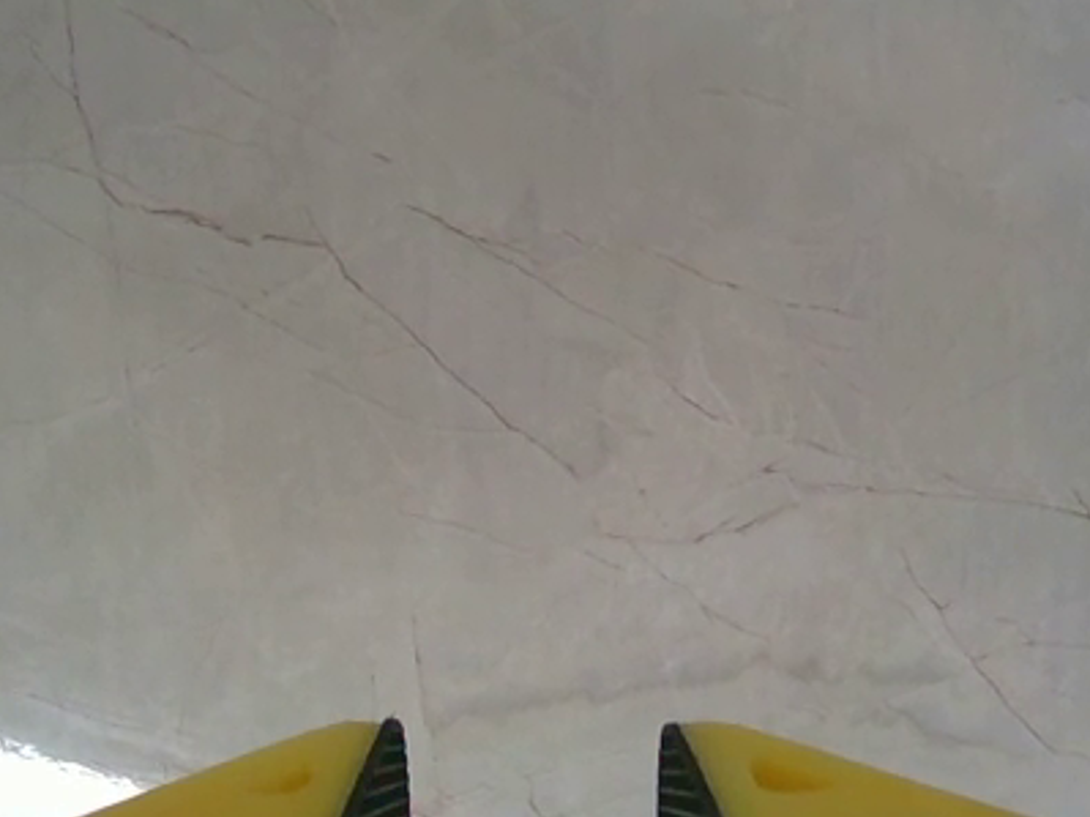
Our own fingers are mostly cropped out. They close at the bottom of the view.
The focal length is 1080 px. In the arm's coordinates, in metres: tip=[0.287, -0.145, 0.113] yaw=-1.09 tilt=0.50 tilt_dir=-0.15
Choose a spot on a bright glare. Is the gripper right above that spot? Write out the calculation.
Bright glare: at (6, 791)
Where the gripper would land: (356, 548)
Error right in the image ≈ -0.057 m
Error up in the image ≈ -0.037 m
Image right, in the arm's axes = (cos(yaw), sin(yaw)) = (cos(-1.09), sin(-1.09)) = (0.462, -0.887)
Image up, in the arm's axes = (-sin(yaw), cos(yaw)) = (0.887, 0.462)
Move = error right · image right + error up · image up = -0.057 · (0.462, -0.887) + (-0.037) · (0.887, 0.462) = (-0.059, 0.033) m
Target = tip + move = (0.287, -0.145) + (-0.059, 0.033) = (0.228, -0.112) m
Distance to move = √((-0.059)² + 0.033²) = 0.068 m
Lined up (within 0.02 m)? 0.068 ≥ 0.02, so no
